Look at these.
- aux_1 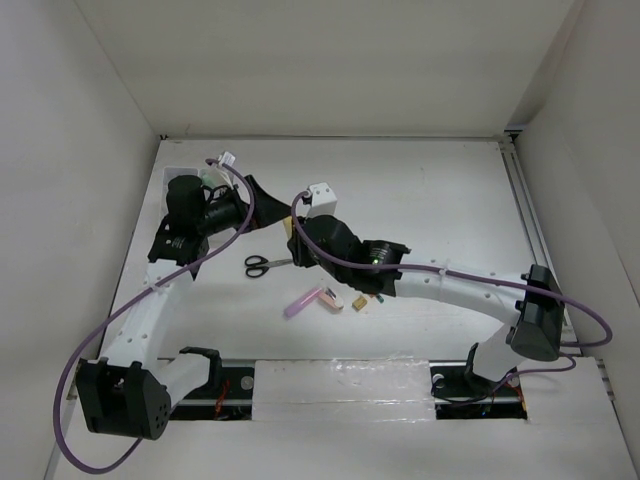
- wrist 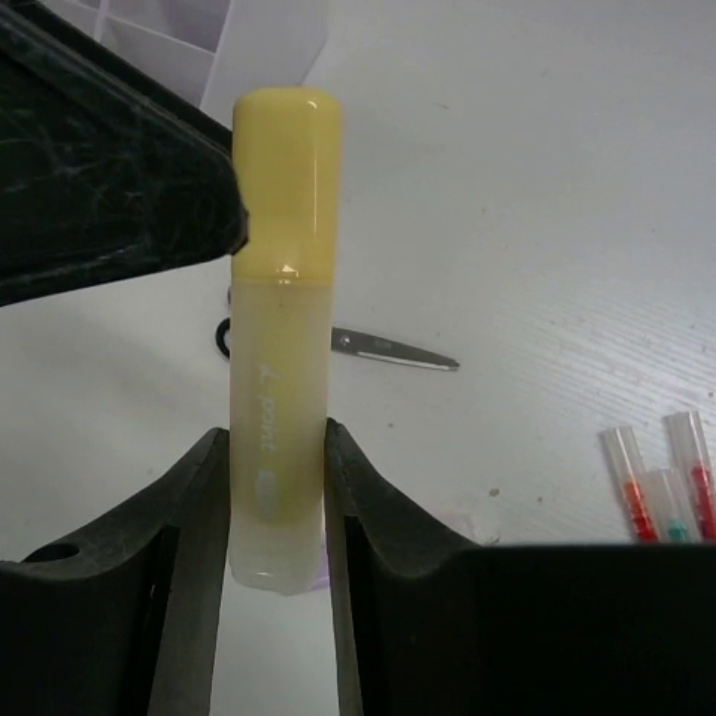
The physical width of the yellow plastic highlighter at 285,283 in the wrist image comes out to one inch.
